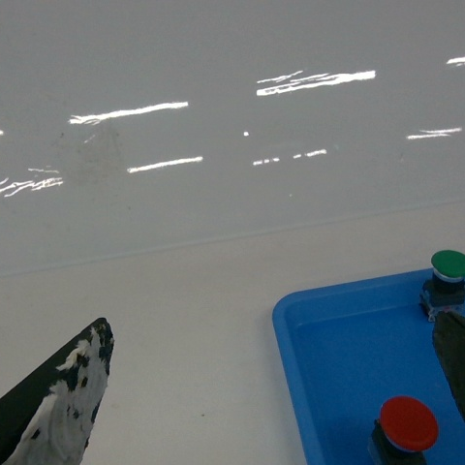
A gripper heading camera-right to come level with the green button located at column 451, row 263 halts here. Which error is this, stopped short or overshot?
A) overshot B) stopped short
B

In an image editor, if I drag the green button located at column 451, row 263 horizontally until it overlaps the gripper, which direction, left or right, do I drag?
A) left B) right
A

